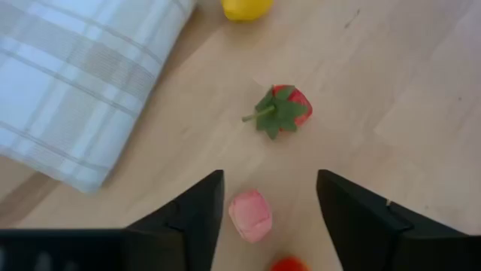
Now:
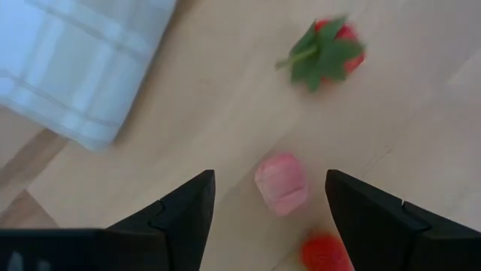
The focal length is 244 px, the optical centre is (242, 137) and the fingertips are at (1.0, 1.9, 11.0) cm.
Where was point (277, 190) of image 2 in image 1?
[247, 221]
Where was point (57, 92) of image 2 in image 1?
[57, 143]
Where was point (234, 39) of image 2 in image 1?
[208, 97]
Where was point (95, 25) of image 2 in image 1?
[94, 88]
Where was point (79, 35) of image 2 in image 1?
[79, 96]
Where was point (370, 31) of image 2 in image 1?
[314, 93]
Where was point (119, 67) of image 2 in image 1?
[113, 120]
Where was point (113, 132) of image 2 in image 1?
[104, 176]
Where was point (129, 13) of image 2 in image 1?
[124, 78]
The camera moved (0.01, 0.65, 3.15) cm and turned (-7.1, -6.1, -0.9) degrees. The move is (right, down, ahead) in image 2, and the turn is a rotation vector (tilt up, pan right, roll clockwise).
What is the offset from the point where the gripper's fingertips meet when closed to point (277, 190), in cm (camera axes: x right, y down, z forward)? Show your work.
Same point in image 1: (247, 221)
Lens distortion: small
Without the rotation = (247, 221) rotated by (7.1, 6.1, 0.9) degrees = (272, 189)
Shift in x = 272 - 277 = -5 px, too small to triangulate
Depth ≈ 14.4 cm
Right of the camera = (x - centre x) · depth / focal length = (277 - 242) · 14.4 / 244 = 2.1 cm
Down from the camera = (y - centre y) · depth / focal length = (190 - 137) · 14.4 / 244 = 3.1 cm
From the fingertips = (right, down, depth) - fingertips = (2.1, 3.1, 14.4) - (1.0, 1.9, 11.0) = (1.1, 1.2, 3.4) cm
If I closed now, would that point be between the fingertips? no
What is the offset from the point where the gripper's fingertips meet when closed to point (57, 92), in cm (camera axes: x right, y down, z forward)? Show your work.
Same point in image 1: (57, 143)
Lens distortion: small
Without the rotation = (57, 143) rotated by (7.1, 6.1, 0.9) degrees = (94, 111)
Shift in x = 94 - 57 = 37 px
Pixels from centre = 94 - 242 = -148 px
Depth = (focal length · move right - pixels from centre · move ahead) / shift = (244 · 0.01 - (-148) · 3.15) / 37 = (2.44 - (-466.2)) / 37 = 468.64 / 37 = 12.7 cm
Right of the camera = (x - centre x) · depth / focal length = (57 - 242) · 12.7 / 244 = -9.6 cm
Down from the camera = (y - centre y) · depth / focal length = (92 - 137) · 12.7 / 244 = -2.3 cm
From the fingertips = (right, down, depth) - fingertips = (-9.6, -2.3, 12.7) - (1.0, 1.9, 11.0) = (-10.6, -4.2, 1.7) cm
If I closed now, would that point be between the fingertips? no
